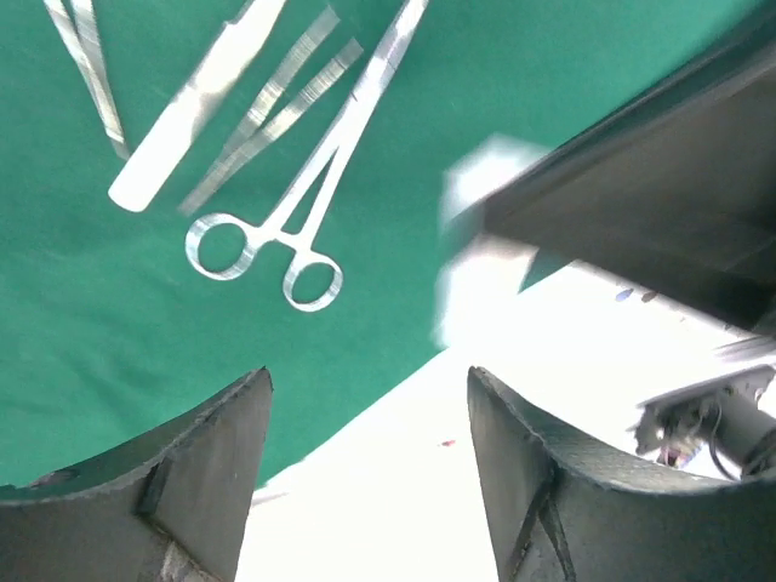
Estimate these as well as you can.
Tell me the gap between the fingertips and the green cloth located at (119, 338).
13.5 cm
